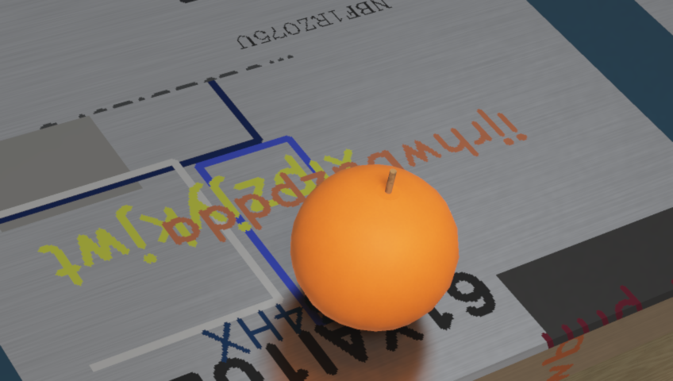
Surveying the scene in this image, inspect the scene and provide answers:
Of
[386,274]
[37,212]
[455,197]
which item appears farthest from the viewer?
[455,197]

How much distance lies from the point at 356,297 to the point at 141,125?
14.6 cm

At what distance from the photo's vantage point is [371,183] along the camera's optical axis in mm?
618

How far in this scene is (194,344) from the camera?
625 mm

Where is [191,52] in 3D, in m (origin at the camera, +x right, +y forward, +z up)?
(-0.063, 0.745, 0.060)

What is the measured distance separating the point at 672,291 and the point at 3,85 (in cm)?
28.6

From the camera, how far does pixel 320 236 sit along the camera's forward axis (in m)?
0.61

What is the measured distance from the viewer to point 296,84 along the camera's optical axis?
0.74 m

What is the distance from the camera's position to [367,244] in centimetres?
60.5

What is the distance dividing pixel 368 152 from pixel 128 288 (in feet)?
0.43

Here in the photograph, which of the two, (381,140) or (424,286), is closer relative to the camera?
(424,286)

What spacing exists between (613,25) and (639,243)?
0.479 ft

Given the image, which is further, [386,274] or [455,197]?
[455,197]

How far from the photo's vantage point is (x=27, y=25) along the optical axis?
741 mm

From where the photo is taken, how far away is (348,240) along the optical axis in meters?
0.61

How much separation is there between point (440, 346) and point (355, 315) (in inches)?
1.73

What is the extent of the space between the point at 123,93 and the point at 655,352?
1.11m

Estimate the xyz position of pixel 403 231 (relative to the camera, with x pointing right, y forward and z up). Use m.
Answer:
(0.024, 0.607, -0.014)

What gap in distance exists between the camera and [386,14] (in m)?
0.79

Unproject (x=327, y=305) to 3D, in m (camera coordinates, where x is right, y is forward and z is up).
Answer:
(-0.003, 0.620, -0.042)

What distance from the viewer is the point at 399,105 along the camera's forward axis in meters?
0.74

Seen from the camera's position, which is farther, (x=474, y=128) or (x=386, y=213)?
(x=474, y=128)

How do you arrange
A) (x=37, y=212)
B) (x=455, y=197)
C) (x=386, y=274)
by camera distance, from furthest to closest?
(x=455, y=197)
(x=37, y=212)
(x=386, y=274)
